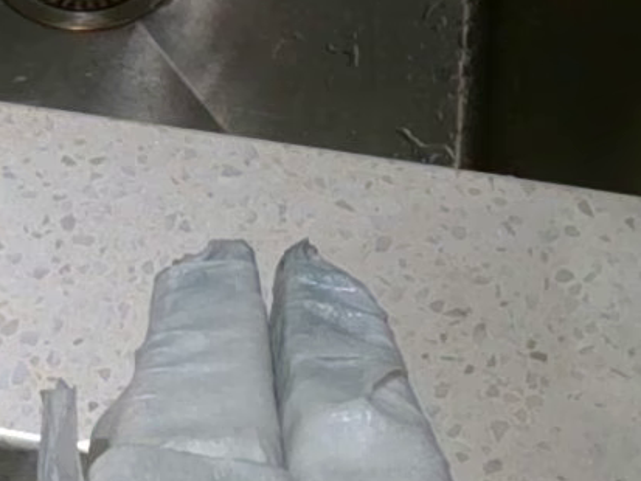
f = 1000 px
Q: Work out how far the spot at (460, 202) is from the camera's viewpoint. No need to be exact.
A: 10 inches.
Q: Could you check if the spot at (503, 280) is closer to the camera than 18 inches?
A: Yes.
Q: the spot at (436, 325) or the spot at (269, 86) nearer to camera
A: The spot at (436, 325).
Q: What distance is the spot at (33, 182) from the camera at? No need to be exact.
A: 10 inches.
Q: Estimate depth: the spot at (197, 110). No need to be exact.
A: 21 inches.
Q: Range to the spot at (270, 96)? No need to be exact.
A: 21 inches.
